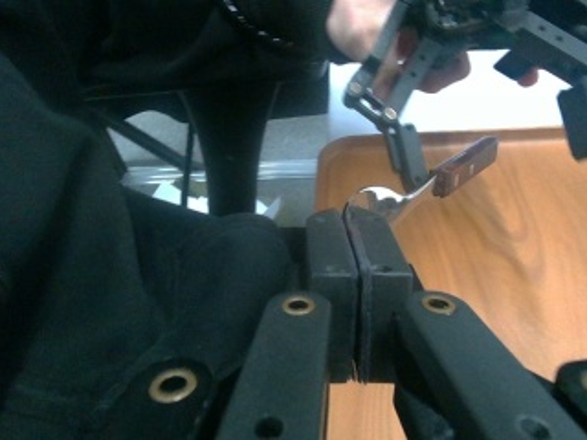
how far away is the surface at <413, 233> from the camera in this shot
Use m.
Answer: approx. 0.283m
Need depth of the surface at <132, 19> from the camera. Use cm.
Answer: approx. 37.1cm
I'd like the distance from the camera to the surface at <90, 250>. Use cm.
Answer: approx. 23.4cm
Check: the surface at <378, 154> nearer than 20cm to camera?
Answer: no
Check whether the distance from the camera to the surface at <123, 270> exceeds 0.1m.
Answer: yes
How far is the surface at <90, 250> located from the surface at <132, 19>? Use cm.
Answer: approx. 24.7cm
